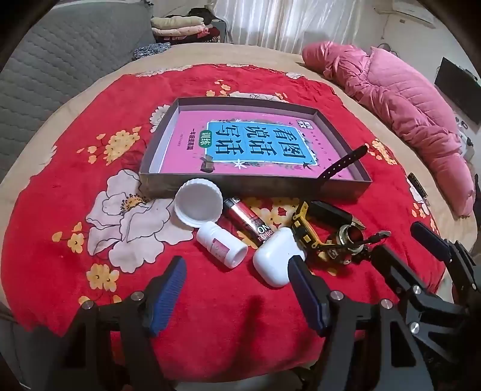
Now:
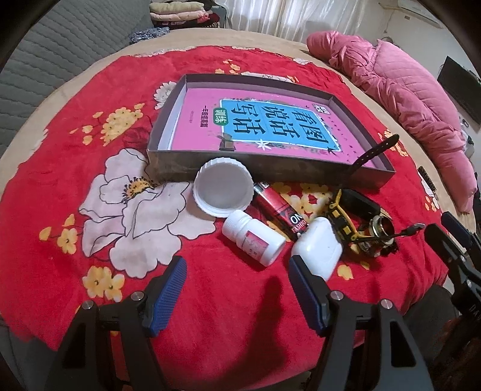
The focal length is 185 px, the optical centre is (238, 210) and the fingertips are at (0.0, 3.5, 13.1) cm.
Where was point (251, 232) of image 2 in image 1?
[217, 239]
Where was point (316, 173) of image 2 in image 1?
[288, 188]
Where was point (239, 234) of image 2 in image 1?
[208, 241]
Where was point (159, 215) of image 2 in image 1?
[148, 225]
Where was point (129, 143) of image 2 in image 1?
[126, 165]
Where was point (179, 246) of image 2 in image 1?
[162, 249]
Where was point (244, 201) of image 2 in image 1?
[215, 214]
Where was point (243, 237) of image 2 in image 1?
[211, 243]
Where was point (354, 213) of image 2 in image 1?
[325, 223]
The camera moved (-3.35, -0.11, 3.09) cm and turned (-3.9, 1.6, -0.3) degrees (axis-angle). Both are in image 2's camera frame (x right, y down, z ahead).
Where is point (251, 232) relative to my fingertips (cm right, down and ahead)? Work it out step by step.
Match in image 1: (217, 239)
Lens distortion: small
With the camera's turn undone = (217, 239) rotated by (3.9, -1.6, 0.3) degrees = (212, 226)
Shift in x = 212 - 251 = -39 px
Pixels from centre = 212 - 238 = -26 px
Depth = (focal length × move right - pixels from centre × move ahead) / shift = (185 × (-3.35) - (-26) × 3.09) / (-39) = (-619.75 - (-80.34)) / (-39) = -539.41 / (-39) = 13.8 cm
Right of the camera = (x - centre x) × depth / focal length = (251 - 238) × 13.8 / 185 = 1.0 cm
Down from the camera = (y - centre y) × depth / focal length = (232 - 210) × 13.8 / 185 = 1.6 cm
From the fingertips = (right, down, depth) - fingertips = (1.0, 1.6, 13.8) - (0.0, 3.5, 13.1) = (1.0, -1.9, 0.7) cm
Between the fingers? maybe
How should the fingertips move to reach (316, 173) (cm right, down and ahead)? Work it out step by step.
Match in image 1: (288, 188)
Lens distortion: too large to triangulate
Depth by eye ≈ 18.0 cm
Right of the camera ≈ 8.2 cm
Down from the camera ≈ -3.9 cm
From the fingertips = (right, down, depth) - fingertips = (8.2, -3.9, 18.0) - (0.0, 3.5, 13.1) = (8.2, -7.4, 4.9) cm
Between the fingers? no
